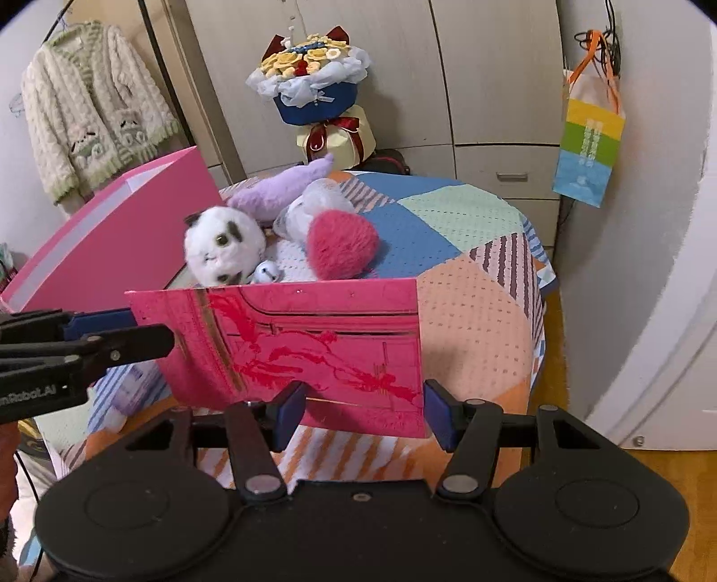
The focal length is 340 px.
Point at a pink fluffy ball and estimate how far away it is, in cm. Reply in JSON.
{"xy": [342, 241], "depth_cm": 25.4}
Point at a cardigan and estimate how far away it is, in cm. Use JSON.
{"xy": [110, 108], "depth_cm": 75.6}
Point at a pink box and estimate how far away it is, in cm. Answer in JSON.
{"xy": [123, 241], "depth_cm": 27.2}
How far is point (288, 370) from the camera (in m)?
0.161
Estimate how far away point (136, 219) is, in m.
0.282
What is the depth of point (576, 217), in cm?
84.6
